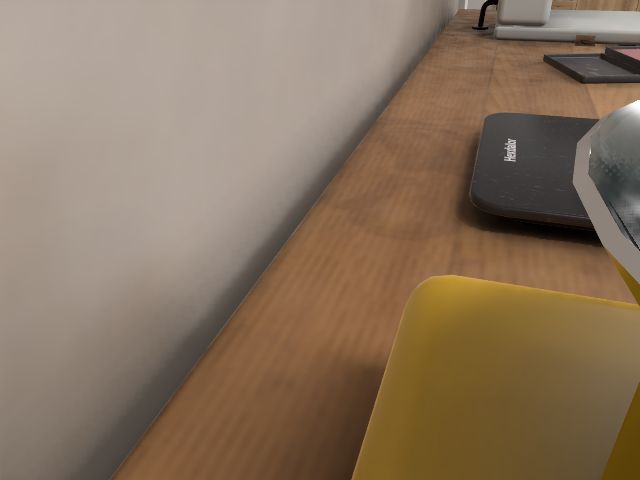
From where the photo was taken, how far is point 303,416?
0.591 feet

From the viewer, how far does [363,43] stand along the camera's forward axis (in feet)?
1.407

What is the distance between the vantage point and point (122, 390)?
0.184 meters

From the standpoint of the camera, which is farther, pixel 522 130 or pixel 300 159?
pixel 522 130

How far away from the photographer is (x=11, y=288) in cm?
13.3

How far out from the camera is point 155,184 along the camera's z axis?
7.27 inches

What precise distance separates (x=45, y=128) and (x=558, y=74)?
1.898 feet

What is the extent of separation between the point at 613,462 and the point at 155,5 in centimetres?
17.2

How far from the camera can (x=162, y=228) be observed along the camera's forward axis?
19.3 cm

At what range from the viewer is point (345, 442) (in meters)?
0.171

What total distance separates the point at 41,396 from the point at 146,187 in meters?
0.072

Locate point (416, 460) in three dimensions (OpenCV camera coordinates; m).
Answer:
(0.017, 0.040, 0.096)

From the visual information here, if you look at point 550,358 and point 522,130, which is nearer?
point 550,358

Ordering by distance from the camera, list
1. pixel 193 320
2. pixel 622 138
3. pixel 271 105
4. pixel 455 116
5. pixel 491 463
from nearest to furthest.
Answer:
pixel 622 138, pixel 491 463, pixel 193 320, pixel 271 105, pixel 455 116

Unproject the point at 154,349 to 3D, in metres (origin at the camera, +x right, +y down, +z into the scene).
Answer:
(-0.062, 0.041, 0.199)

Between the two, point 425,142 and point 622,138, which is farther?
point 425,142

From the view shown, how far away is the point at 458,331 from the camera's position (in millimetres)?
126

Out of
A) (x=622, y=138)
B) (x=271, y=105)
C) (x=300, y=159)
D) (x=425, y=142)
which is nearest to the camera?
(x=622, y=138)

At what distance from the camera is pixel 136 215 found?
17.7 centimetres

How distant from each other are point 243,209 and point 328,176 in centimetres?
14.2

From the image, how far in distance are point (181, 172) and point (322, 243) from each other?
100 mm

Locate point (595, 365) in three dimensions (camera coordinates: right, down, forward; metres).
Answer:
(0.060, 0.027, 0.115)

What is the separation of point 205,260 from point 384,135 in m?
0.237
